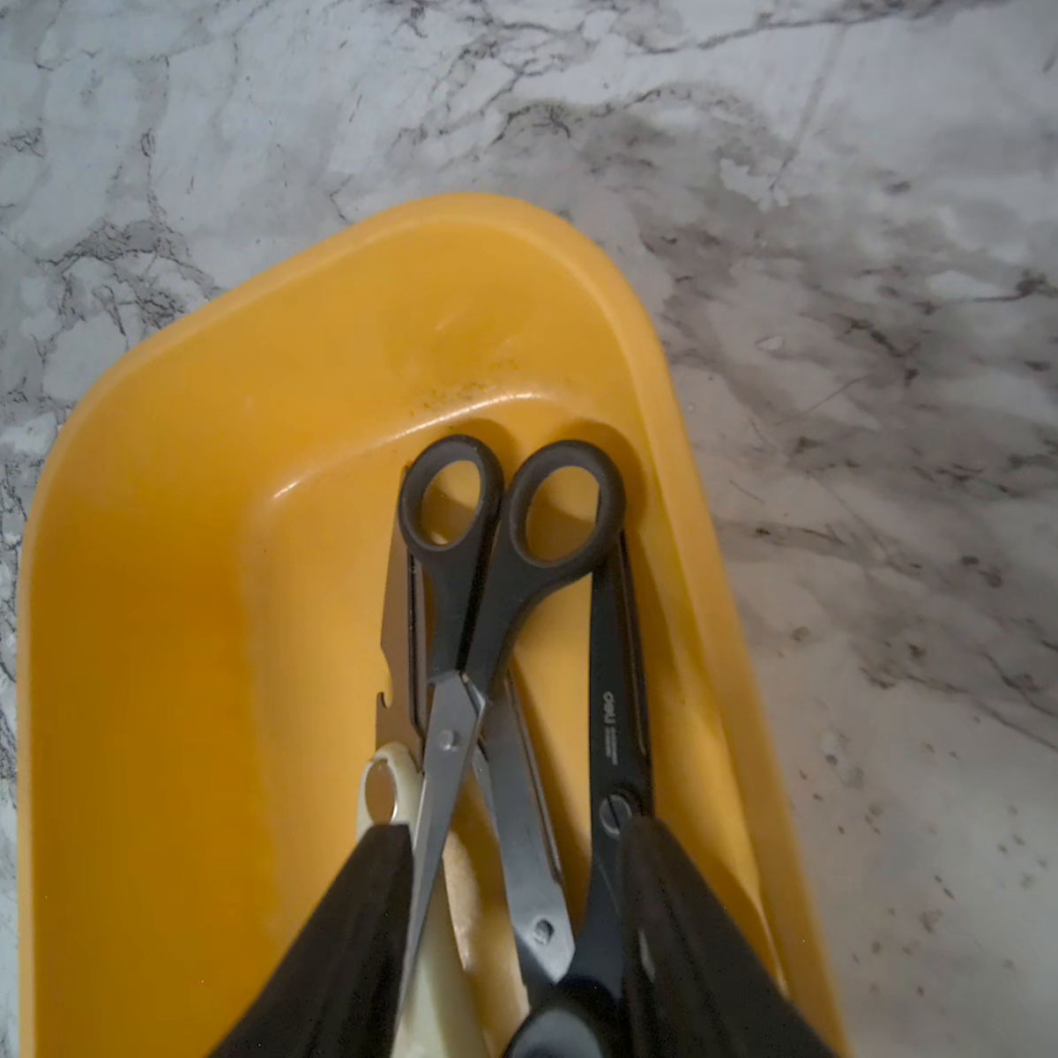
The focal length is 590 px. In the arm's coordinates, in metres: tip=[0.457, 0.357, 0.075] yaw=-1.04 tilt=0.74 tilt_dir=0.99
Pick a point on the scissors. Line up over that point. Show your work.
Scissors: pixel (486, 575)
Going straight down, the gripper lands at: (577, 795)
Offset right in the picture ~ -0.023 m
Offset up in the picture ~ 0.050 m
Picture right, in the arm's axes = (cos(yaw), sin(yaw)) = (cos(-1.04), sin(-1.04)) = (0.506, -0.862)
Picture up, in the arm's axes = (-sin(yaw), cos(yaw)) = (0.862, 0.506)
Move = offset right * picture right + offset up * picture up = -0.023 * (0.506, -0.862) + 0.050 * (0.862, 0.506) = (0.031, 0.045) m
Target = tip + move = (0.457, 0.357) + (0.031, 0.045) = (0.488, 0.402) m
Distance to move = sqrt(0.031**2 + 0.045**2) = 0.055 m
Lined up already (within 0.02 m)? 0.055 >= 0.02, so no
